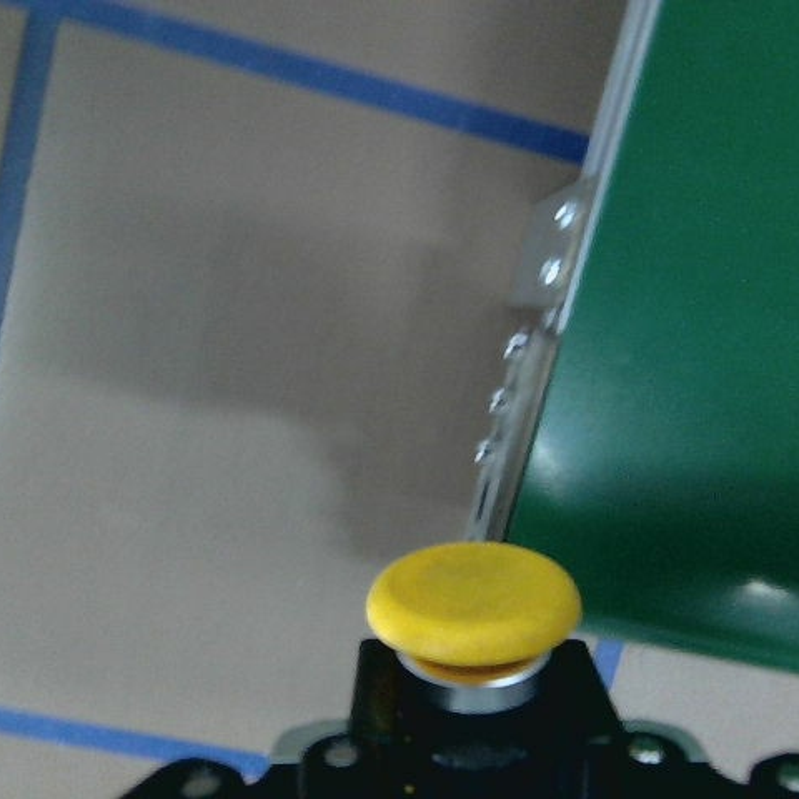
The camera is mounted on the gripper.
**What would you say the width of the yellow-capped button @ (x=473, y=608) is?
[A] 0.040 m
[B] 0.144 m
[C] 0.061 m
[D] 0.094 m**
A

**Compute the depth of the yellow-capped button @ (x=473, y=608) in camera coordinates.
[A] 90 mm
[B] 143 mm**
B

